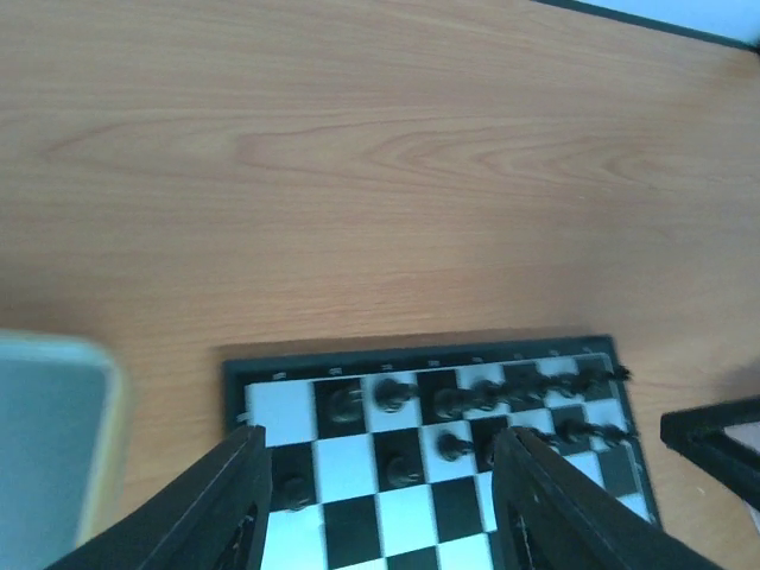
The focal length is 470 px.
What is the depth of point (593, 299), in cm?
37.5
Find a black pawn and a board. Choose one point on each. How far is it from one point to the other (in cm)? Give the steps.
Black pawn: pixel (453, 448), depth ≈ 27.0 cm
Board: pixel (354, 521), depth ≈ 24.3 cm
Difference across the image ≈ 6.3 cm
Depth difference = 27.0 - 24.3 = 2.7 cm
Distance = sqrt(difference across the image^2 + depth difference^2) = sqrt(6.3^2 + 2.7^2) = 6.9 cm
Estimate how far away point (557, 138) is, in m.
0.420
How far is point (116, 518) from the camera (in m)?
0.221
